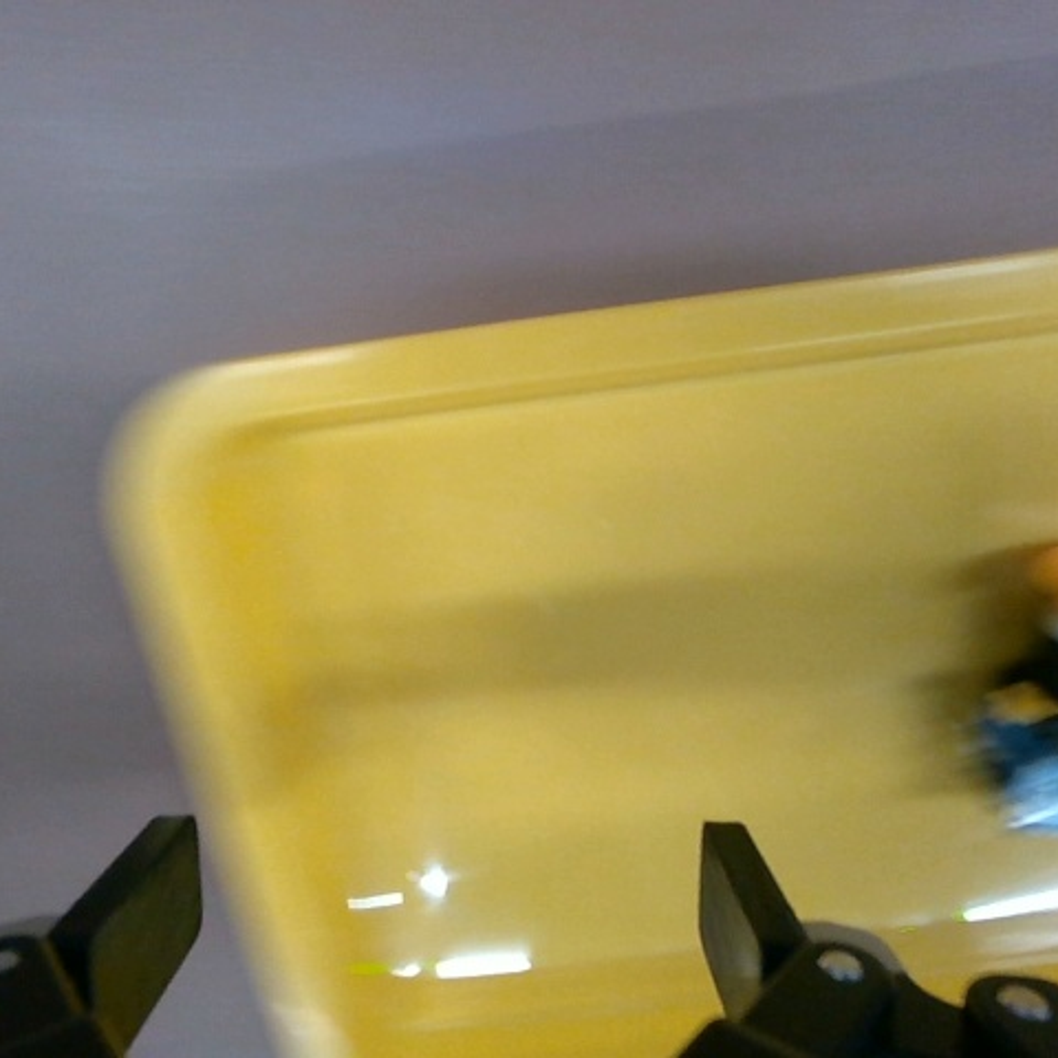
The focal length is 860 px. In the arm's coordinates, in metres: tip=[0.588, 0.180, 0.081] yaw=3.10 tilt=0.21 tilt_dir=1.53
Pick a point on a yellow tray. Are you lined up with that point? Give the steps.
Yellow tray: pixel (508, 605)
Where the gripper would land: (476, 641)
Error right in the image: about 0.010 m
Error up in the image: about 0.011 m
Image right, in the arm's axes = (cos(yaw), sin(yaw)) = (cos(3.10), sin(3.10)) = (-0.999, 0.042)
Image up, in the arm's axes = (-sin(yaw), cos(yaw)) = (-0.042, -0.999)
Move = error right * image right + error up * image up = 0.010 * (-0.999, 0.042) + 0.011 * (-0.042, -0.999) = (-0.010, -0.011) m
Goal = tip + move = (0.588, 0.180) + (-0.010, -0.011) = (0.578, 0.169) m
Distance to move = sqrt((-0.010)^2 + (-0.011)^2) = 0.015 m
Lined up (within 0.02 m)? 0.015 < 0.02, so yes
